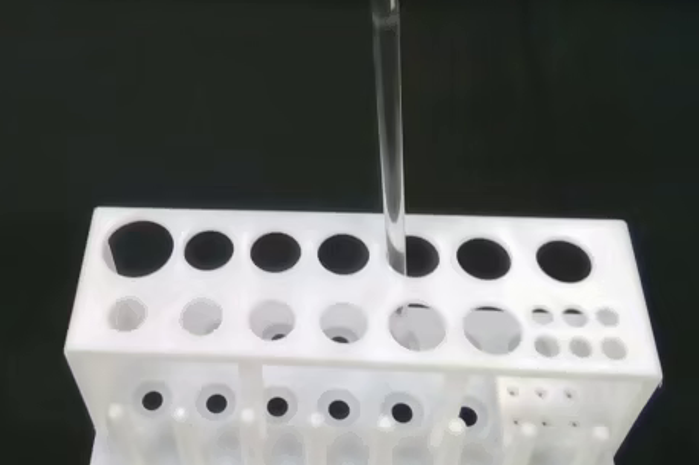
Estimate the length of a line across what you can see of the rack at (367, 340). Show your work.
True span ≈ 22.5 cm
Edges: (66, 340), (653, 340)
Span in pixels = 653 - 66 = 587 px
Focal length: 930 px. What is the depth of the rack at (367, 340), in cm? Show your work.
Distance = focal length · true span / span in pixels = 930 · 22.5 / 587 = 35.6 cm
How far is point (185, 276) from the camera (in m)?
0.388
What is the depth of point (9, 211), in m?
0.529
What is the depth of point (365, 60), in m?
0.589
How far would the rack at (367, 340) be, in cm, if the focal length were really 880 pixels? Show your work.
Distance = focal length · true span / span in pixels = 880 · 22.5 / 587 = 33.7 cm
